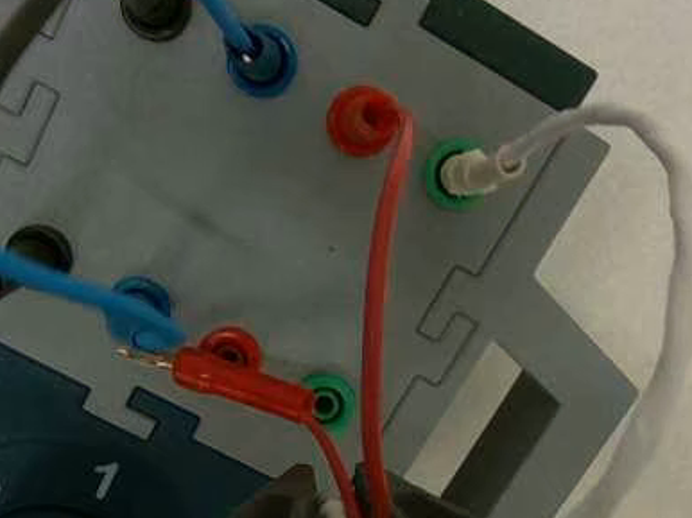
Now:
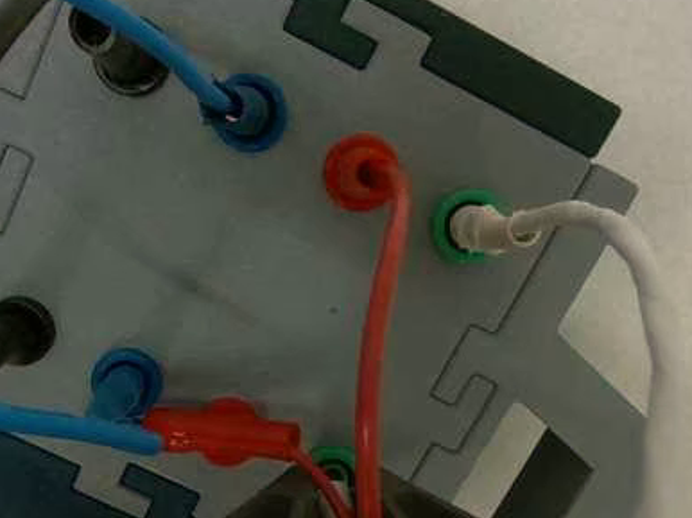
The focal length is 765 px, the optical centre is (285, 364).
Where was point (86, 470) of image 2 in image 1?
[96, 392]
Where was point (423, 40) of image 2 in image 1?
[422, 2]
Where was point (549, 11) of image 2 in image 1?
out of view
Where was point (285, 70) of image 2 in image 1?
[297, 23]
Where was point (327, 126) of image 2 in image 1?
[333, 76]
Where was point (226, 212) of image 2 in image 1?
[237, 153]
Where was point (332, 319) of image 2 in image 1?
[330, 257]
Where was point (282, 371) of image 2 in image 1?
[282, 304]
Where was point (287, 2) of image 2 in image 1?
out of view
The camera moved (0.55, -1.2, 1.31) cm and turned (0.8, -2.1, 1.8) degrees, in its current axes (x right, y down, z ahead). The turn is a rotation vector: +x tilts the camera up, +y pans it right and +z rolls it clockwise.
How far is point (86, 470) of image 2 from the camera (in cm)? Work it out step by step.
Same point in image 1: (96, 392)
Lens distortion: small
Without the rotation = (96, 392) rotated by (-0.8, 2.1, -1.8) degrees = (127, 408)
Parallax in y = 408 − 470 = -62 px
Pixels from centre = 408 − 364 = 44 px
Depth = (focal length × move down − pixels from centre × move ahead) / parallax = (765 × (-1.2) − 44 × 1.31) / (-62) = (-918 − 57.64) / (-62) = -975.64 / (-62) = 15.7 cm
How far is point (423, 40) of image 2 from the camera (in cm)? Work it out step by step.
Same point in image 1: (422, 2)
Lens distortion: small
Without the rotation = (422, 2) rotated by (-0.8, 2.1, -1.8) degrees = (439, 8)
Parallax in y = 8 − 40 = -32 px
Pixels from centre = 8 − 364 = -356 px
Depth = (focal length × move down − pixels from centre × move ahead) / parallax = (765 × (-1.2) − (-356) × 1.31) / (-32) = (-918 − (-466.36)) / (-32) = -451.64 / (-32) = 14.1 cm
